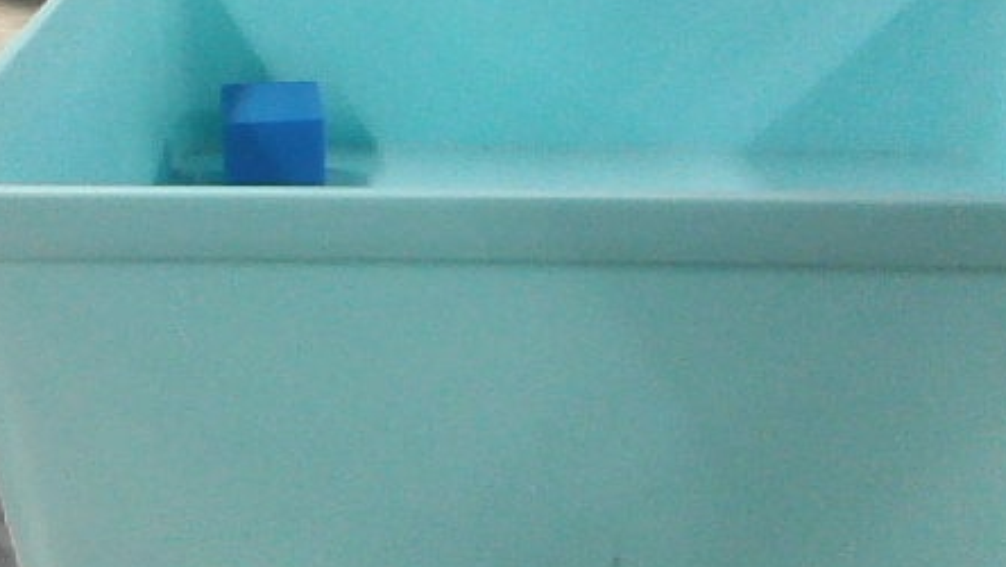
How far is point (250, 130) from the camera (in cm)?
37.6
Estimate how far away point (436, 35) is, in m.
0.420
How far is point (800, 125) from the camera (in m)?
0.429
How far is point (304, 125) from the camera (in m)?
0.379
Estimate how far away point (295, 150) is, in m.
0.381
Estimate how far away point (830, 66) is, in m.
0.420
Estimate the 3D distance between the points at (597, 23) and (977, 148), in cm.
14.7
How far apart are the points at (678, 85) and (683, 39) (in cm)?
1.8
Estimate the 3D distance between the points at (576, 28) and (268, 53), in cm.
11.7
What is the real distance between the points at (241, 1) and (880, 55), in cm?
24.1
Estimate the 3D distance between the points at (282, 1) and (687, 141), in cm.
16.5
